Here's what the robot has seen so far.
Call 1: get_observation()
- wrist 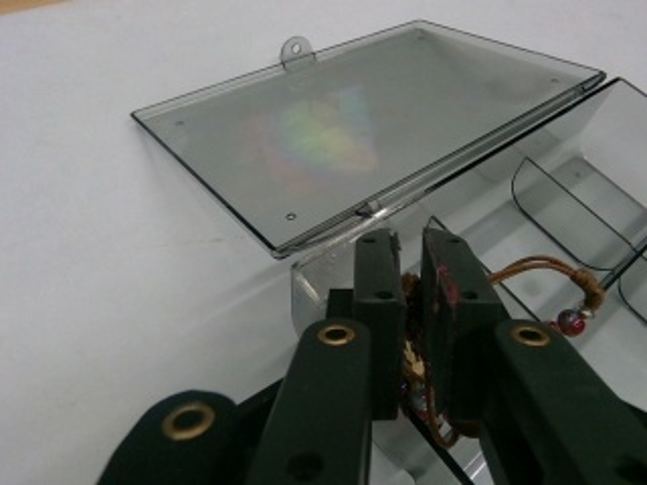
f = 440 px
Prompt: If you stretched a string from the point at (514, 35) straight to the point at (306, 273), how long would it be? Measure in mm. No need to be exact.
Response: 269

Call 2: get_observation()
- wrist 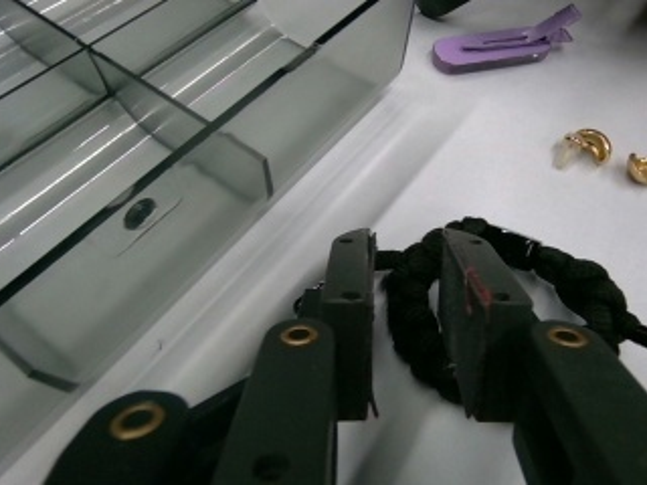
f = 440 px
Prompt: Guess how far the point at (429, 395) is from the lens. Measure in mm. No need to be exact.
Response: 99

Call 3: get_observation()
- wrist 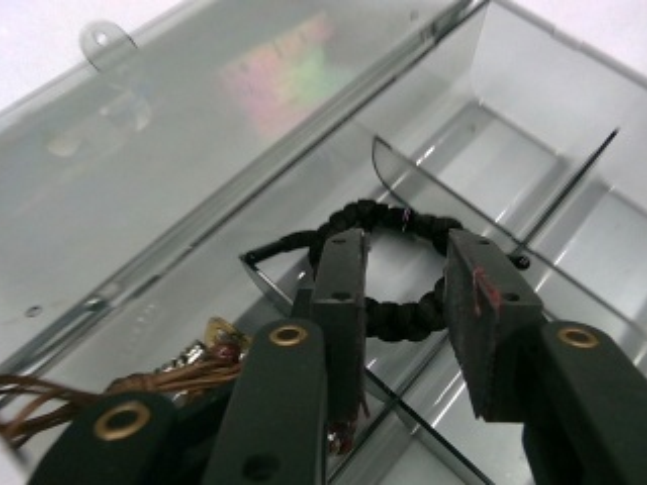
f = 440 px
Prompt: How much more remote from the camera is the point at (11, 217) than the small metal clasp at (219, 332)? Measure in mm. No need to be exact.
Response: 40

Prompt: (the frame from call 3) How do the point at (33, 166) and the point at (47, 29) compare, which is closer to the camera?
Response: point at (33, 166)

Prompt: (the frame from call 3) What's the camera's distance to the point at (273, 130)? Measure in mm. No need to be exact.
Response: 180

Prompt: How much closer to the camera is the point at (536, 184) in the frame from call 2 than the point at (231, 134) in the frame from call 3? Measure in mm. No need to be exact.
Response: 52

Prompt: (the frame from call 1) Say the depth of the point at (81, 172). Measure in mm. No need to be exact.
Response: 187

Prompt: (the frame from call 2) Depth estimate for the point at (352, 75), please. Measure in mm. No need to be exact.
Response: 110

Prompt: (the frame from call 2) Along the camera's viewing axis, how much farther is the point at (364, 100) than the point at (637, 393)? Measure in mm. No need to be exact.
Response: 79

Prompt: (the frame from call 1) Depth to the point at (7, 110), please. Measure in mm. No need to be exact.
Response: 202

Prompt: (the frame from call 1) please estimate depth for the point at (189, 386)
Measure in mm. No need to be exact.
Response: 144

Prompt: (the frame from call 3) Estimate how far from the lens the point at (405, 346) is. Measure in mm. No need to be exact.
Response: 137

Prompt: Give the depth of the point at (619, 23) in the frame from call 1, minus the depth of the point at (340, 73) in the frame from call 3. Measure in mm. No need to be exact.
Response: 120

